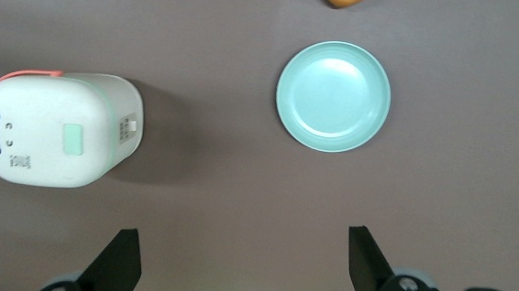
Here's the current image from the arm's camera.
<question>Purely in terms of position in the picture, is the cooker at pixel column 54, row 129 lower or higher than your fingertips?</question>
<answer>The cooker at pixel column 54, row 129 is higher in the picture.</answer>
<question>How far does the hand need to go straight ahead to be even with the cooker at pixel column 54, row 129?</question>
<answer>33.6 cm ahead.</answer>
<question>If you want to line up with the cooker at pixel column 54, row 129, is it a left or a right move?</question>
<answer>Left, I think.</answer>
